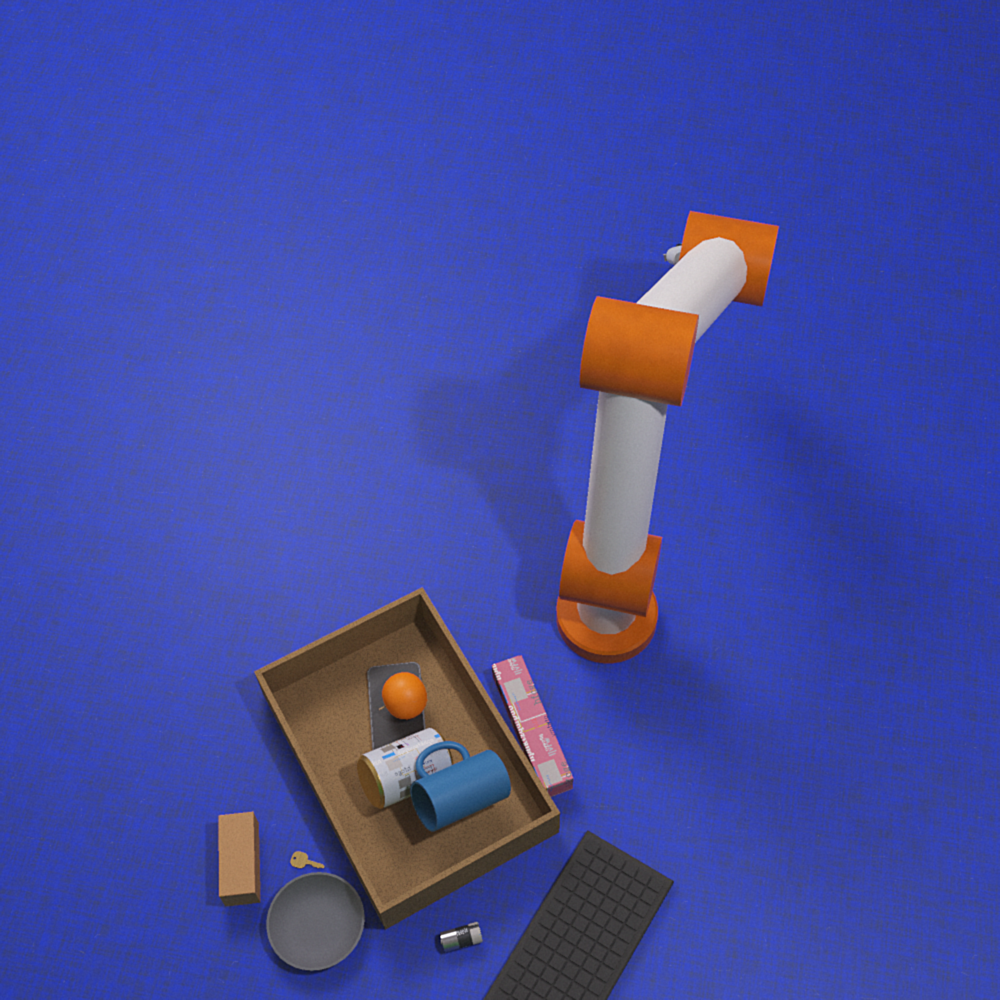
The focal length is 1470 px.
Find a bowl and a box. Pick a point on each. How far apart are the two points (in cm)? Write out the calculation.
Bowl: pixel (315, 921), depth: about 189.4 cm
Box: pixel (532, 725), depth: about 198.9 cm
Offset in the image plane: about 36.9 cm
Depth offset = 198.9 - 189.4 = 9.5 cm
Total distance = sqrt(offset in the image plane^2 + depth offset^2) = sqrt(36.9^2 + 9.5^2) = 38.1 cm
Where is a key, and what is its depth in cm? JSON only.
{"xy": [303, 861], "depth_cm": 193.6}
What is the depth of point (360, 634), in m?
2.062
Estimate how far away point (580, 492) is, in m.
2.229
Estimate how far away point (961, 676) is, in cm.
205.7
